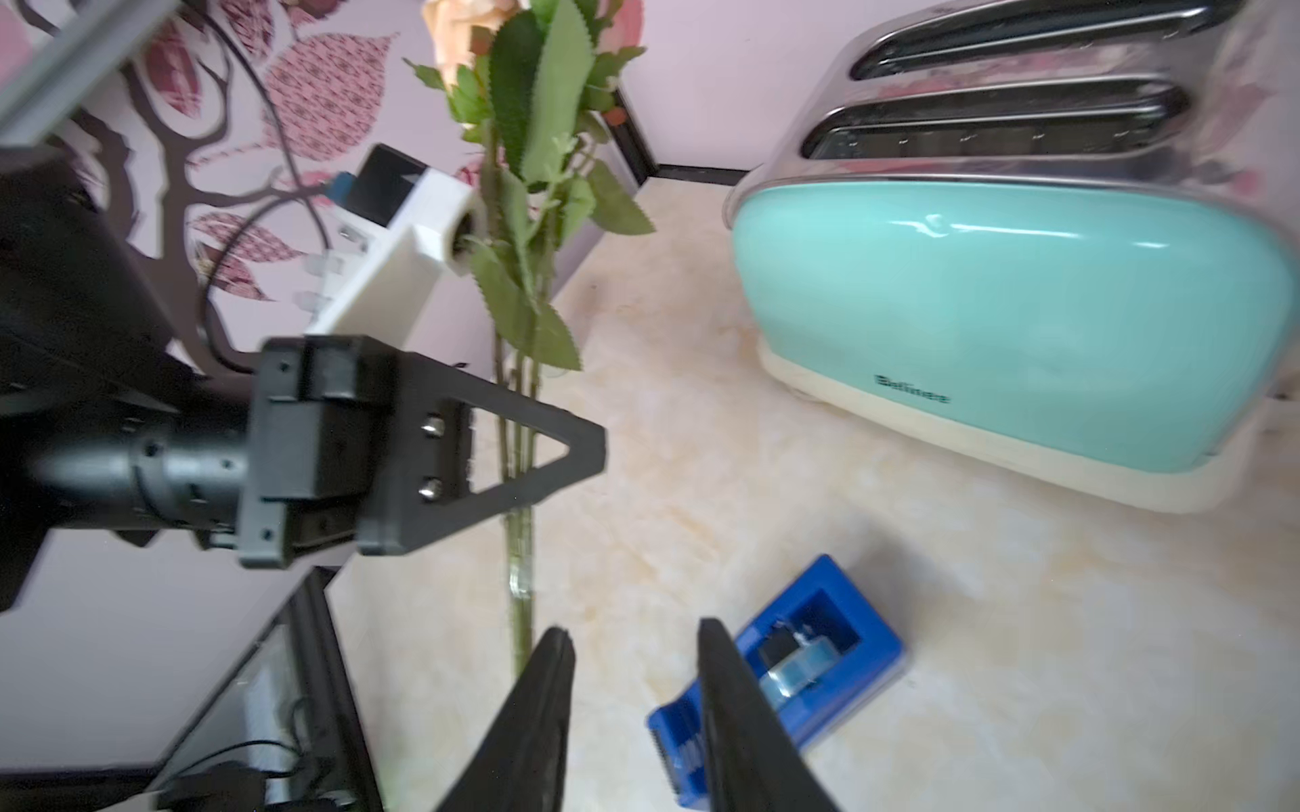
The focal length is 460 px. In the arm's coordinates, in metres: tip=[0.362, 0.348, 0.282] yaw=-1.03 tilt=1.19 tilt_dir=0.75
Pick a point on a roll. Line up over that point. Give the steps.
Roll: at (798, 668)
Where the gripper would land: (824, 734)
Offset right in the picture ≈ 0.000 m
Offset up in the picture ≈ 0.025 m
Picture right, in the arm's axes = (cos(yaw), sin(yaw)) = (cos(-1.03), sin(-1.03)) = (0.515, -0.857)
Picture up, in the arm's axes = (-sin(yaw), cos(yaw)) = (0.857, 0.515)
Move = offset right × picture right + offset up × picture up = 0.000 × (0.515, -0.857) + 0.025 × (0.857, 0.515) = (0.021, 0.013) m
Goal = tip + move = (0.362, 0.348) + (0.021, 0.013) = (0.383, 0.361) m
Distance to move = √(0.021² + 0.013²) = 0.025 m
Already lined up (within 0.02 m)? 0.025 ≥ 0.02, so no
